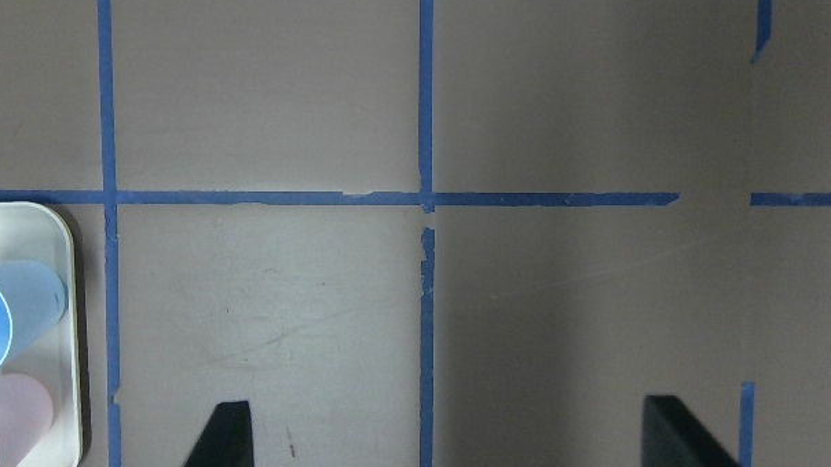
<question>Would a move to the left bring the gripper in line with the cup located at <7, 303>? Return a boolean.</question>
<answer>true</answer>
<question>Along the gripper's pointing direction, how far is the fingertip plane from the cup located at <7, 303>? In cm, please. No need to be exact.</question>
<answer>25 centimetres</answer>
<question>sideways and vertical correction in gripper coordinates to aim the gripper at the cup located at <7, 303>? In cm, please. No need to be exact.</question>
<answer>left: 27 centimetres and down: 5 centimetres</answer>
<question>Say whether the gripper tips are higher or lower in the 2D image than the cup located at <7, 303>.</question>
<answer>lower</answer>
